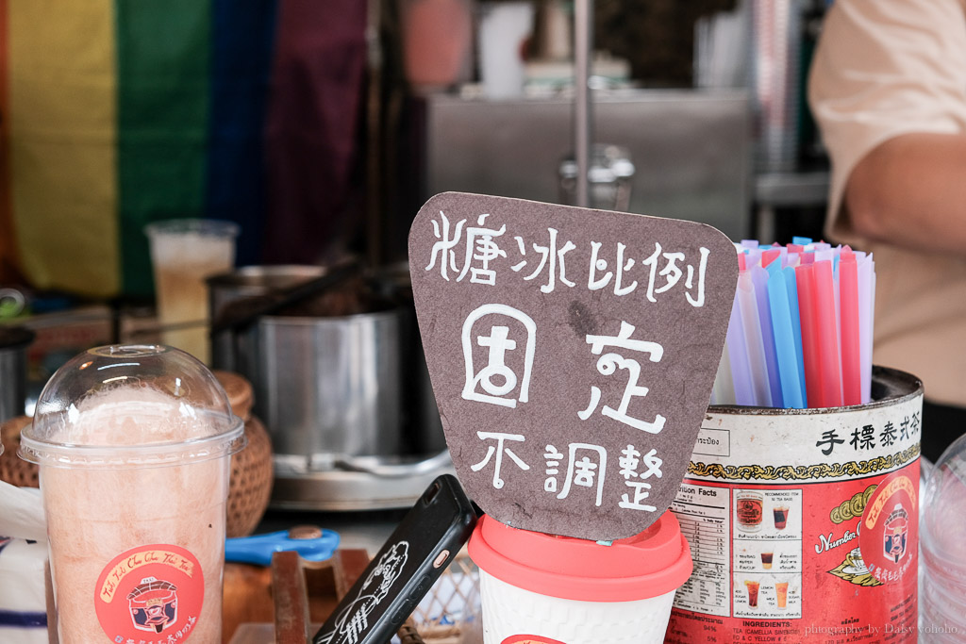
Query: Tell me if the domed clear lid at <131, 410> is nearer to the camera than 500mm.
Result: nope
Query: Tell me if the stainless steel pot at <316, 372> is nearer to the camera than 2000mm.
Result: yep
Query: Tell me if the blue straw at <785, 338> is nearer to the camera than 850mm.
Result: yep
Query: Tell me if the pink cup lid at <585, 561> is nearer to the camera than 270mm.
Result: nope
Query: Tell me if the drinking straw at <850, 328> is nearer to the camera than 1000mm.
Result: yep
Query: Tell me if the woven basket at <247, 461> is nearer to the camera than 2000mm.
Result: yep
